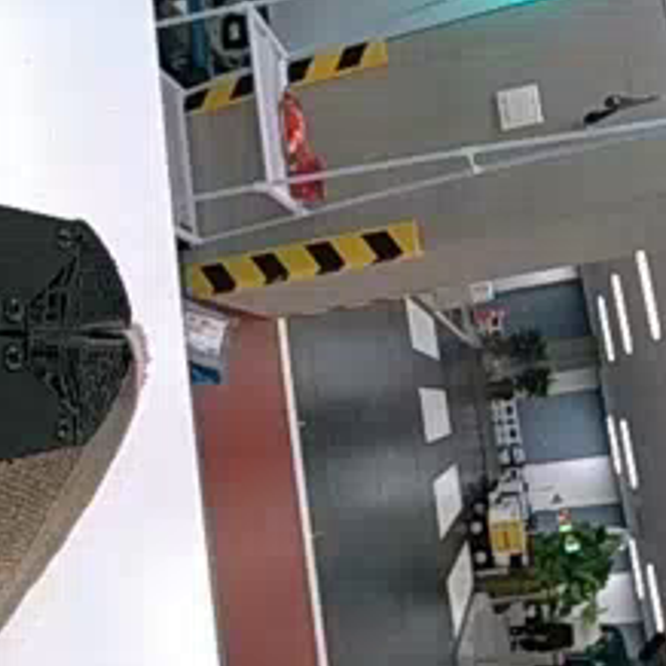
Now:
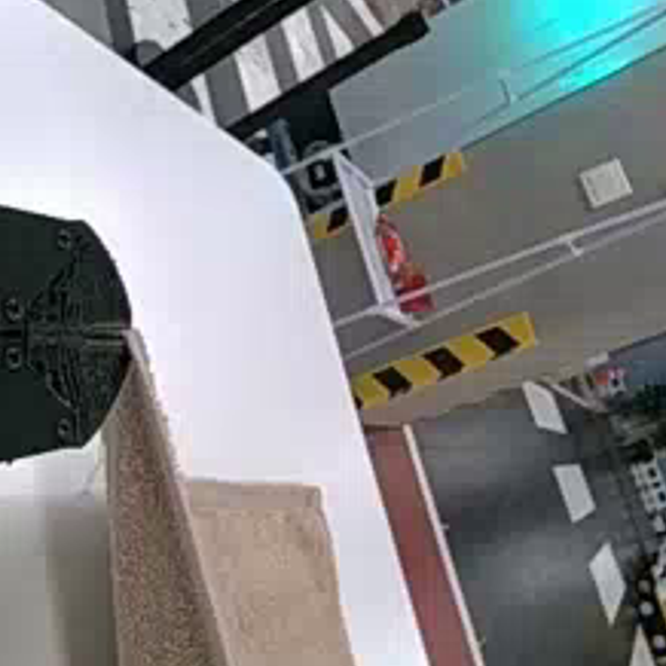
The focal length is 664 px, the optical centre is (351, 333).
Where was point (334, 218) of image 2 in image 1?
[240, 85]
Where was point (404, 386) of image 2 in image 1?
[282, 274]
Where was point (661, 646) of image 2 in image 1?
[481, 560]
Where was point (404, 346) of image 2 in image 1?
[288, 233]
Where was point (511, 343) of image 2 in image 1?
[395, 251]
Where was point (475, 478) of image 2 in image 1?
[340, 383]
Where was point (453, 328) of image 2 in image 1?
[341, 224]
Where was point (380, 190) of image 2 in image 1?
[293, 65]
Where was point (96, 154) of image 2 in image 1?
out of view
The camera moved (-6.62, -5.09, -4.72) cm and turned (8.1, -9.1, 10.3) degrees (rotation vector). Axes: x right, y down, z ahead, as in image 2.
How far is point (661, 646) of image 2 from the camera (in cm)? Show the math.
Same point in image 1: (481, 560)
Lens distortion: small
With the camera's turn undone = (481, 560) rotated by (-8.1, 9.1, -10.3) degrees = (659, 645)
Disparity in x = 659 − 661 = -2 px, too small to triangulate
Depth by eye ≈ 757.6 cm
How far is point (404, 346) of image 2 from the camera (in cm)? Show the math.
Same point in image 1: (288, 233)
Lens distortion: small
With the camera's turn undone = (288, 233) rotated by (-8.1, 9.1, -10.3) degrees = (385, 331)
Disparity in x = 385 − 404 = -19 px
Pixels from centre = 385 − 351 = 34 px
Depth = (focal length × move right − pixels from centre × move ahead) ÷ disparity = (664 × (-6.62) − 34 × (-4.72)) ÷ (-19) = (-4395.68 − (-160.48)) ÷ (-19) = -4235.2 ÷ (-19) = 222.9 cm
